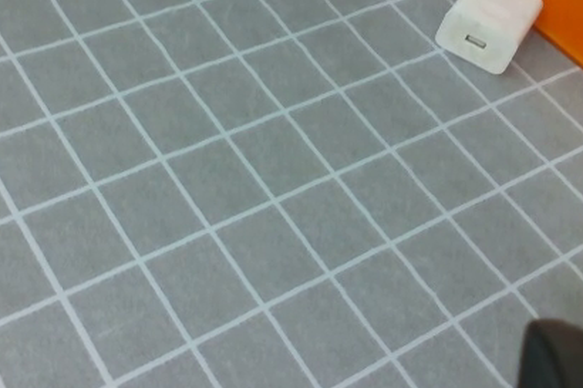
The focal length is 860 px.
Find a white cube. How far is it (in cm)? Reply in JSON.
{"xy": [488, 23], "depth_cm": 52.5}
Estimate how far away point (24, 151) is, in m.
0.444
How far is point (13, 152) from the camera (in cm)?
44.2
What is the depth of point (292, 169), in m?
0.465
